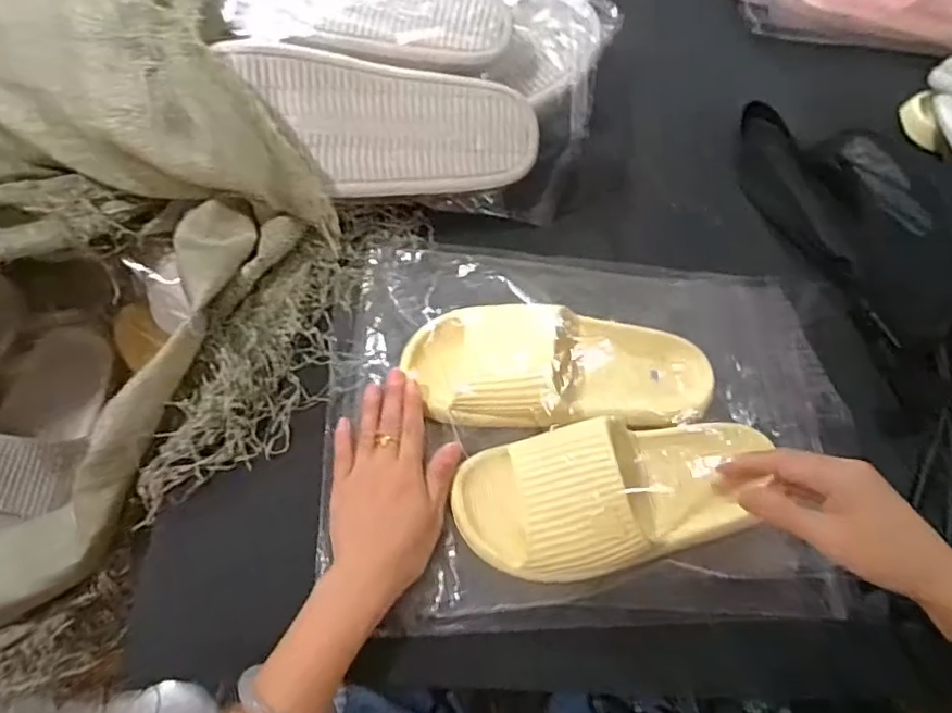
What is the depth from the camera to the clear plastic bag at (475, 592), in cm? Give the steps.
Edge pixels: (327, 432), (855, 432)
Actual size across the view ≈ 40.6 cm
Apparent size = 855 − 327 = 528 px
Focal length ≈ 630 px
Distance from the camera = focal length × actual size / apparent size = 630 × 40.6 / 528 = 48.4 cm
